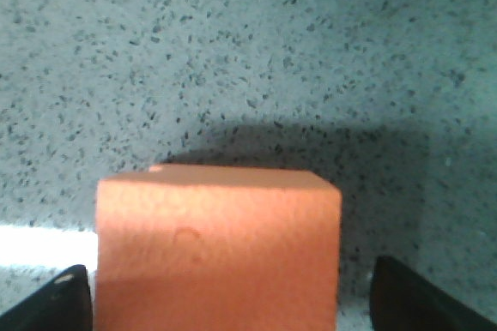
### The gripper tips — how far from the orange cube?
0.5 inches

